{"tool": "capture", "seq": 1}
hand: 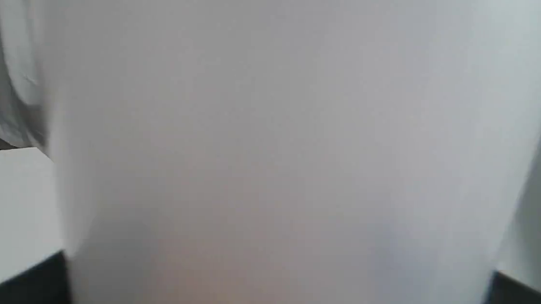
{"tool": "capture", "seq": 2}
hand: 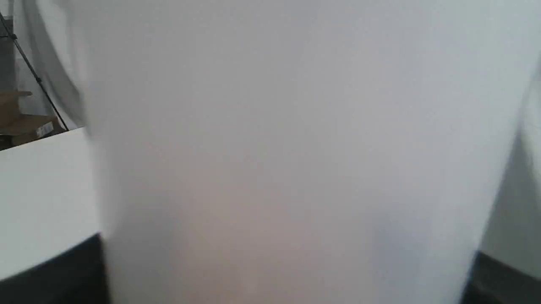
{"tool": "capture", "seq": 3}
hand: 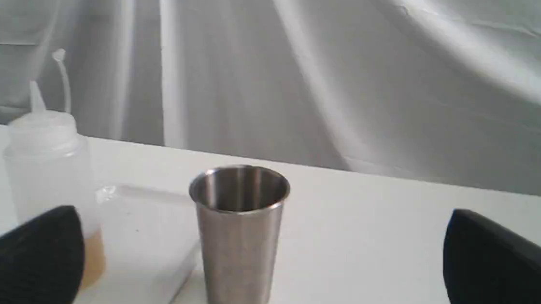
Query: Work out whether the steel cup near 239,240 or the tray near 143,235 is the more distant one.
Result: tray
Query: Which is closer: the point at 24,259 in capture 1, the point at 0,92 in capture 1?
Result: point at 24,259 in capture 1
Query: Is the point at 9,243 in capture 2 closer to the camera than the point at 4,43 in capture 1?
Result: yep
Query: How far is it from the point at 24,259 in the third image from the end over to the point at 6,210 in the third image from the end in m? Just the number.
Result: 0.140
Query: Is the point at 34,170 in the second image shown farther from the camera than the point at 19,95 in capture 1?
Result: nope
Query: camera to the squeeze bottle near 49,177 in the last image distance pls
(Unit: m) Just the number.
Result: 0.377
